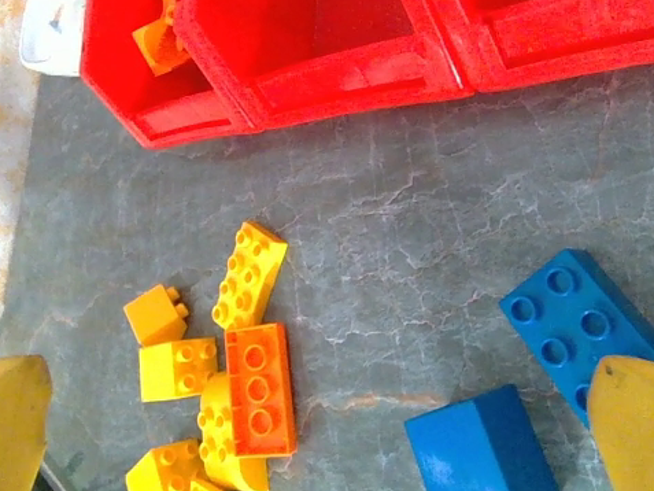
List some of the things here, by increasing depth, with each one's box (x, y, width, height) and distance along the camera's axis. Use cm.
1. yellow toy block: [213, 222, 74, 109], 30.0 cm
2. yellow toy block: [140, 337, 78, 65], 30.7 cm
3. yellow toy block: [123, 285, 66, 62], 34.4 cm

